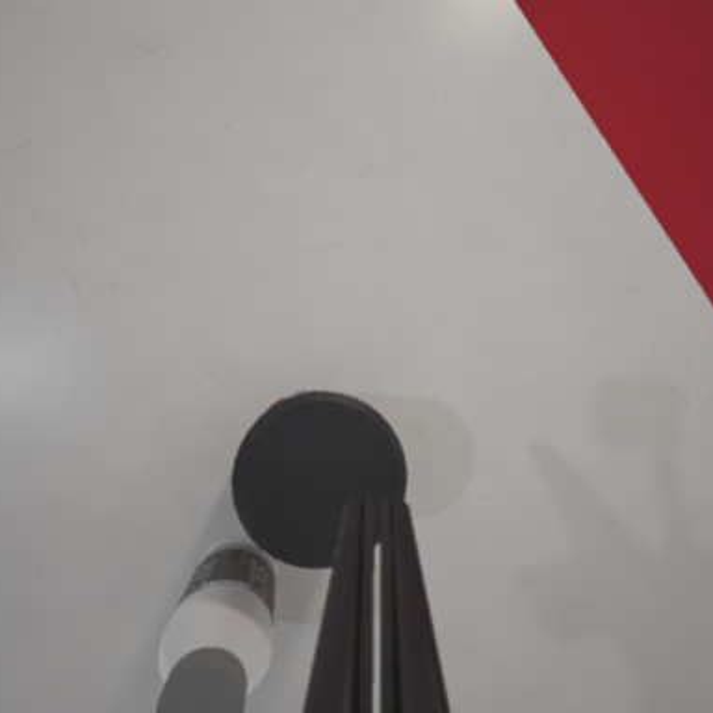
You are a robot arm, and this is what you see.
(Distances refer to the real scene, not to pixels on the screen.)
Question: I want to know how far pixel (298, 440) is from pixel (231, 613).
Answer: About 78 millimeters.

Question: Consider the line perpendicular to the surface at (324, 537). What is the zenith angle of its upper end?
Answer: About 0 degrees.

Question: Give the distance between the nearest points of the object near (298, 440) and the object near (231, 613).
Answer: About 26 millimeters.

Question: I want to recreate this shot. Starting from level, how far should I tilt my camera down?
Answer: About 81 degrees.

